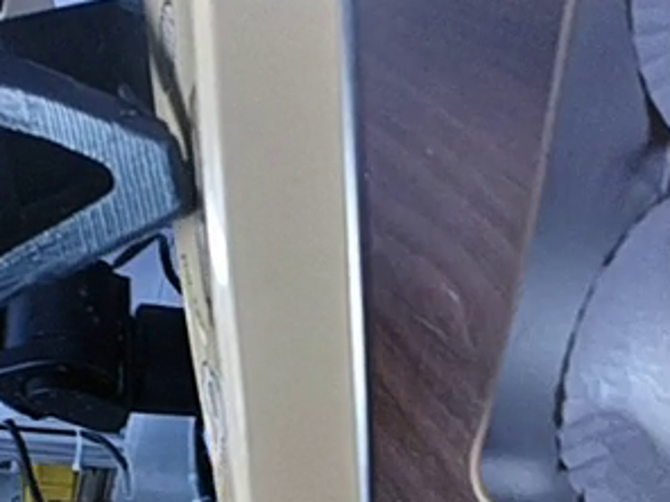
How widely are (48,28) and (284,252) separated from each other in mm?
132

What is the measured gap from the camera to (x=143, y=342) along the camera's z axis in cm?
39.8

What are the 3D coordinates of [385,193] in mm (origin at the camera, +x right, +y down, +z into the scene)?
(22, -25, 334)

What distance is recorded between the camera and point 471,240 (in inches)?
10.76

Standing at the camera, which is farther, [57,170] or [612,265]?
[612,265]

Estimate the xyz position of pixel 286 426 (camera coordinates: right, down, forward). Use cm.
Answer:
(-0.4, 1.6, 6.9)

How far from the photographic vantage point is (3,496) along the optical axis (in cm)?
120.3

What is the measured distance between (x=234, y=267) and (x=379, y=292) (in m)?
0.26

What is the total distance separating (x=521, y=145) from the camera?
0.26m

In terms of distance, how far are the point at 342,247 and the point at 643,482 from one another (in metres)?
0.14

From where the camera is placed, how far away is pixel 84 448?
2.236ft

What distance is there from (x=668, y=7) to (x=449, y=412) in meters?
0.16

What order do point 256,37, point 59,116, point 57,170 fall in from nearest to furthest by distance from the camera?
point 256,37 < point 59,116 < point 57,170

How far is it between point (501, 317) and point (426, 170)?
78 millimetres

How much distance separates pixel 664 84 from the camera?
18.6 cm

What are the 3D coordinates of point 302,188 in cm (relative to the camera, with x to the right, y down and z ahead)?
(-0.3, -0.5, 6.5)

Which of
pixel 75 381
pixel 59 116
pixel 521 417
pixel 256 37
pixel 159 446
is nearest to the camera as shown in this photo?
pixel 256 37

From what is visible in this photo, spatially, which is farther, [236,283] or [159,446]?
[159,446]

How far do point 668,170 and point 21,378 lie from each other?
0.989 feet

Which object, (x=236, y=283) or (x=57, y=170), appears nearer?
(x=236, y=283)

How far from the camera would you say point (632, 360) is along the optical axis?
188 mm

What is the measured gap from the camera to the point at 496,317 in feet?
0.84

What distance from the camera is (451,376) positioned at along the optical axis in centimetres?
27.2
